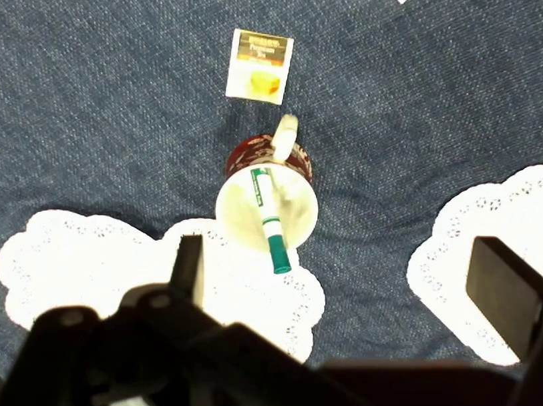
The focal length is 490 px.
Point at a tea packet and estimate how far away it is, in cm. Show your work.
Position in the image: (259, 66)
Edges: (253, 100), (264, 34)
Size in the image = √((264 - 253)² + (100 - 34)²) = 67 px
Physical size ≈ 6.4 cm
Depth = focal length × physical size / size in the image = 490 × 6.4 / 67 = 46.8 cm
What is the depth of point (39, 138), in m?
0.521
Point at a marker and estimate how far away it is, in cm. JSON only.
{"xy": [272, 217], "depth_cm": 46.8}
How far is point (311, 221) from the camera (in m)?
0.448
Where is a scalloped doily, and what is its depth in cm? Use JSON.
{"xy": [272, 292], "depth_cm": 58.6}
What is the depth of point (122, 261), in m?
0.576
